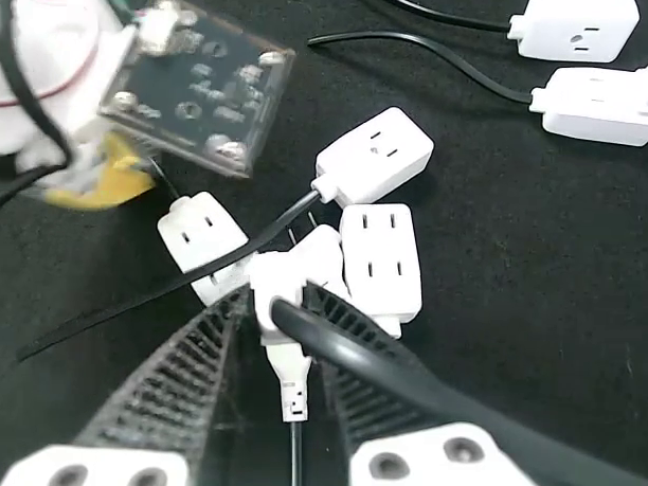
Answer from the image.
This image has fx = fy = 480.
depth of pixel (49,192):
0.16 metres
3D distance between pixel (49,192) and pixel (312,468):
0.14 metres
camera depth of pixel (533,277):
0.21 metres
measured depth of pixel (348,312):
0.12 metres
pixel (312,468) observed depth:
0.19 metres
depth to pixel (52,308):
0.22 metres
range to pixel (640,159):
0.23 metres
